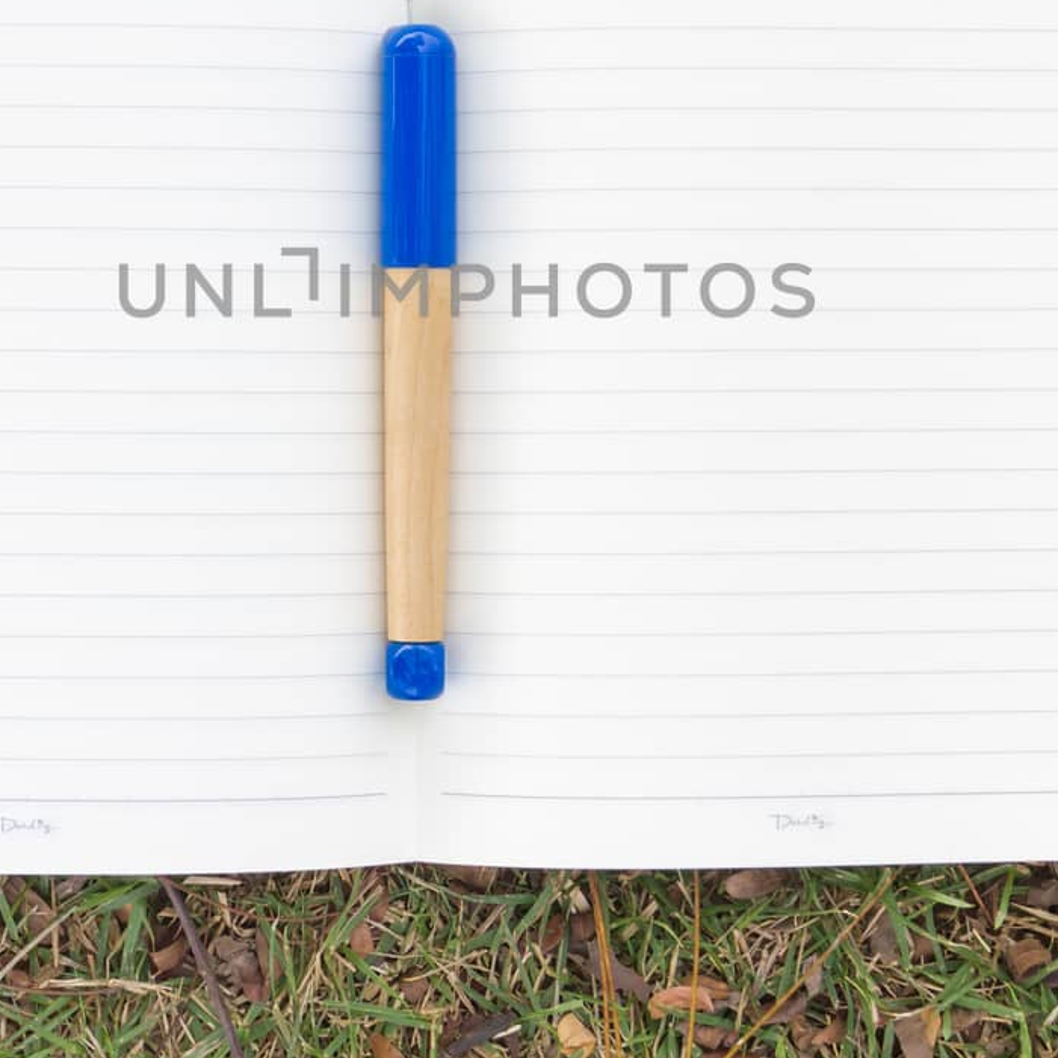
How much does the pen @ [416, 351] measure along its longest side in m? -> 0.124
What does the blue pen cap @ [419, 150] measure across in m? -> 0.013
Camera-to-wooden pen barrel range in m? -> 0.384
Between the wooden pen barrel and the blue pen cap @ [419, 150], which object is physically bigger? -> wooden pen barrel
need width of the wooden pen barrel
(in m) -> 0.012
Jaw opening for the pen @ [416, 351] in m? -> 0.012
